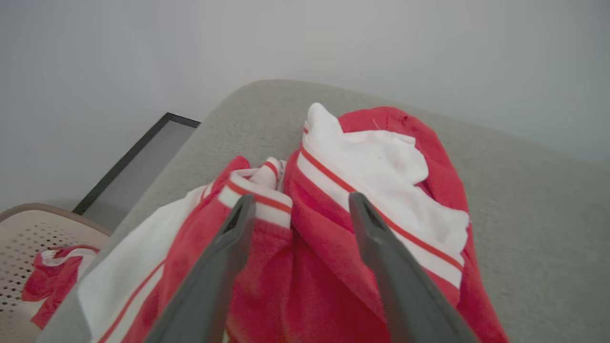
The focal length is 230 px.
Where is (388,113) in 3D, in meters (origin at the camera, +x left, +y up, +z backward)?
(-0.084, 0.050, -0.229)

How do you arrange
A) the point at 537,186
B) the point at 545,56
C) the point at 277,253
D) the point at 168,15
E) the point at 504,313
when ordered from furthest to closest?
the point at 168,15 > the point at 545,56 > the point at 537,186 > the point at 504,313 > the point at 277,253

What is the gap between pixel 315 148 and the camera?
145 mm

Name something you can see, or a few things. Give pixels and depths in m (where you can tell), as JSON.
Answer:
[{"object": "dark-framed panel", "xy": [138, 162]}, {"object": "garment", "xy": [381, 176], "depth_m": 0.144}, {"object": "beige perforated basket", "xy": [28, 238]}]

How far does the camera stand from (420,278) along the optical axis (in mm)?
63

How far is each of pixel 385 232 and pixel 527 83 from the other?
0.420 m

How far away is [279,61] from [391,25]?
0.201 m

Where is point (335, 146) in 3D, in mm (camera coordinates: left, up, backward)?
(-21, 12, -150)

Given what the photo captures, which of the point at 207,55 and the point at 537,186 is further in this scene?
the point at 207,55

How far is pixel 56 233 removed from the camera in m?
0.394

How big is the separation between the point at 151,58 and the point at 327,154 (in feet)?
2.034

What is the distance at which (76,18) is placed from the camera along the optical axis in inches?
15.88

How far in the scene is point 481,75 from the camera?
34.2 cm

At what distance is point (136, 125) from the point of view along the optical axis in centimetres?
61.1

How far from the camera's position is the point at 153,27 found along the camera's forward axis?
483 mm

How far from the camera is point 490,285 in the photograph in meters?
0.160

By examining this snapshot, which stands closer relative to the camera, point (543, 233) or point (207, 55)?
point (543, 233)

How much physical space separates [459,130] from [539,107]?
22.0 centimetres
